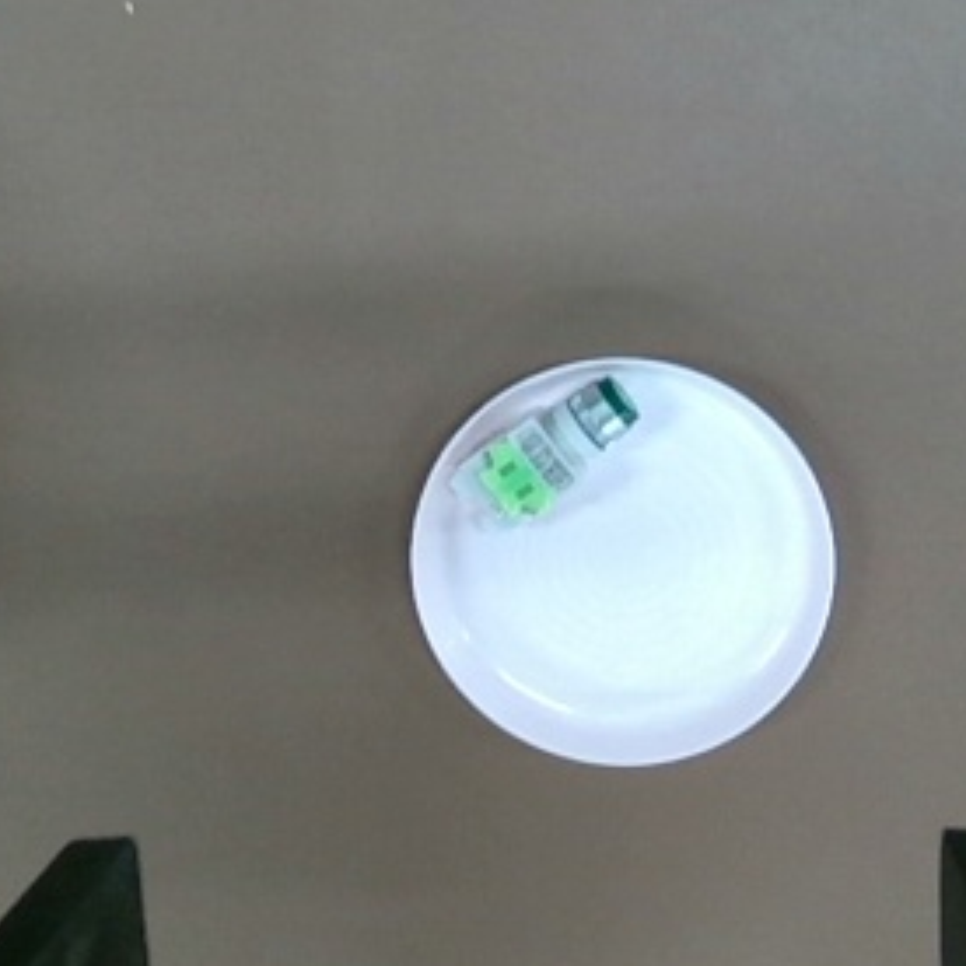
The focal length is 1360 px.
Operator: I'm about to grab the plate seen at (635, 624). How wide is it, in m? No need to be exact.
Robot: 0.19
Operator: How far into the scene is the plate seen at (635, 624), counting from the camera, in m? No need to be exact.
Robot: 0.61
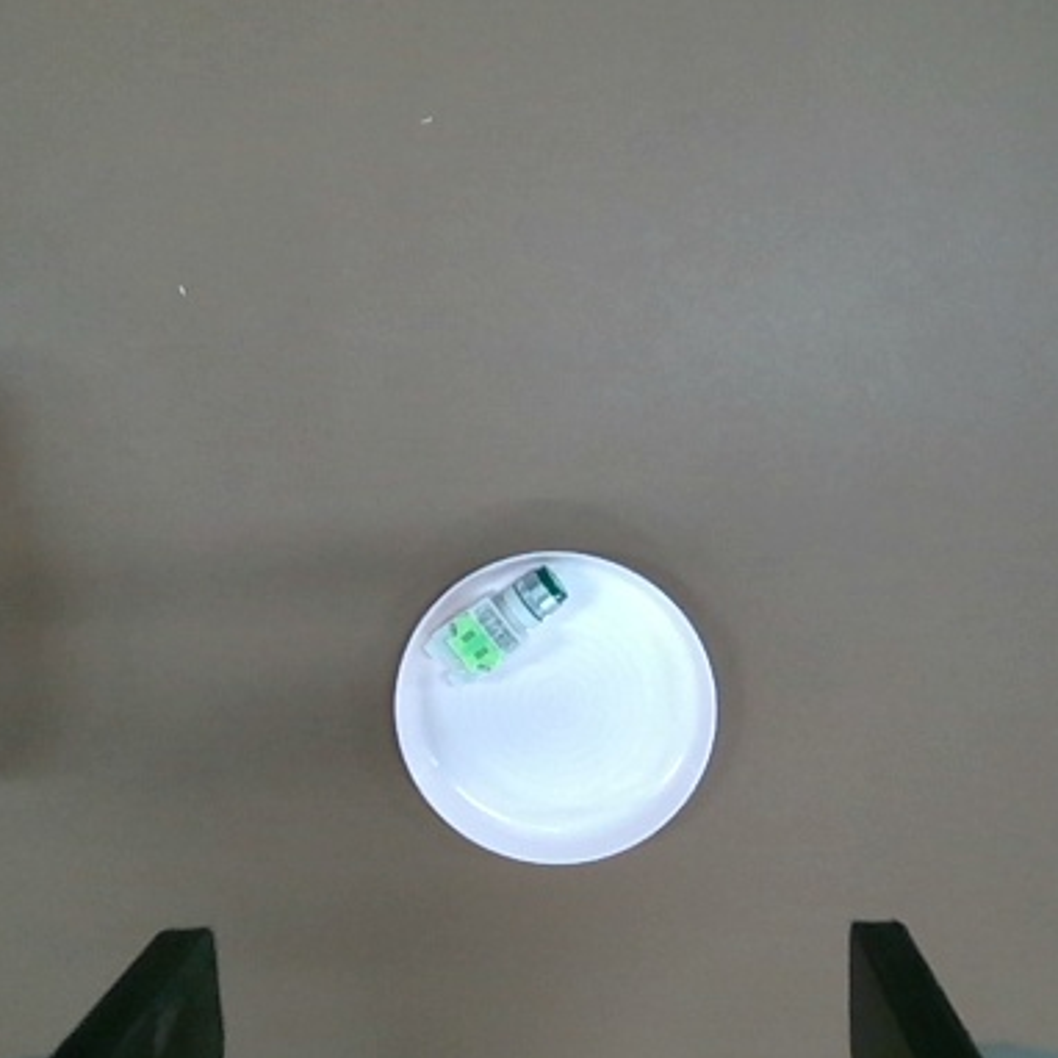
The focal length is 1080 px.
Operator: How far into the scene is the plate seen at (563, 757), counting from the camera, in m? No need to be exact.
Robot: 0.63
